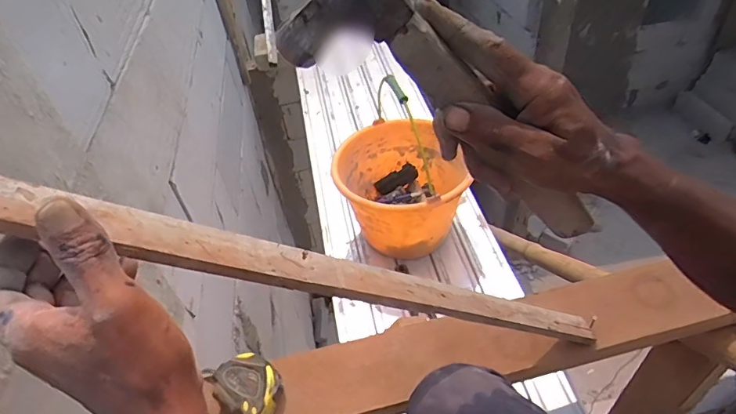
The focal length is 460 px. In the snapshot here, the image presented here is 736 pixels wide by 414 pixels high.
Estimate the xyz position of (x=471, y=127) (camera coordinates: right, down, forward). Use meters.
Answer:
(0.068, -0.052, 0.304)

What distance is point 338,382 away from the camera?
63.9cm

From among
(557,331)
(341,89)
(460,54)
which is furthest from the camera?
(341,89)

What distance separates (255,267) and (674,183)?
0.31 metres

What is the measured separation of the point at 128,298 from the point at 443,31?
0.23 m

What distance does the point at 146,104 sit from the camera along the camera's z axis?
80.1 cm

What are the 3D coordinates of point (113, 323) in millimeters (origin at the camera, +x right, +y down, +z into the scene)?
(-128, 59, 234)

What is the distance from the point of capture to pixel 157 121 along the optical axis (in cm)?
83.2

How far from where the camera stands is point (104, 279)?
0.24m

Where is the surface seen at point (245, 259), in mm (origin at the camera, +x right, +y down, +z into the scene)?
(-91, 39, 346)

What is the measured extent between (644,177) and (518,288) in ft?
2.19

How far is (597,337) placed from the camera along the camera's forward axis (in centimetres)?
62.6

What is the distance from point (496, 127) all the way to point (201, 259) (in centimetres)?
21.8

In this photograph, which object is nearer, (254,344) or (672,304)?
(672,304)

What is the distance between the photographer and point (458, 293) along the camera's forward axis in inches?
19.36

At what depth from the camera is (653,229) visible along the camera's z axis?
362 mm

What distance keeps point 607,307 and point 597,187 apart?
0.40m

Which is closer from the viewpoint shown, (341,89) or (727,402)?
(727,402)

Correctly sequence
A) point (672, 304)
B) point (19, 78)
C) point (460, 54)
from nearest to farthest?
point (460, 54) < point (19, 78) < point (672, 304)

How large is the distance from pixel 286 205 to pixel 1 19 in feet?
6.03

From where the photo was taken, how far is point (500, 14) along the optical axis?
2448mm

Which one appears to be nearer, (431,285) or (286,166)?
(431,285)

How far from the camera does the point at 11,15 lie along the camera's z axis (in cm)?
45.2
